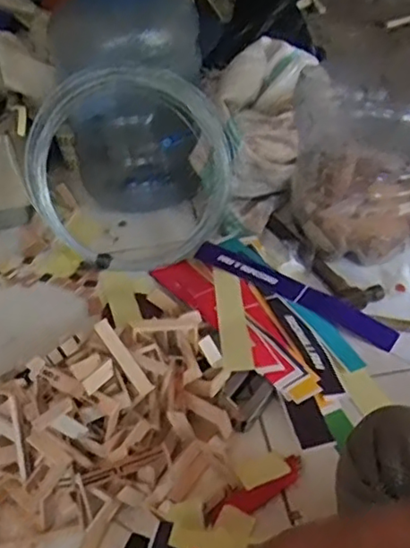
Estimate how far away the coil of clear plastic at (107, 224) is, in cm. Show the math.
Opposite edges: (22, 169), (232, 168)
Real size ~ 35.4 cm
Apparent size = sqrt((232 - 22)**2 + (169 - 168)**2) = 210 px
Focal length ~ 620 px
Distance = focal length * real size / apparent size = 620 * 35.4 / 210 = 104.5 cm
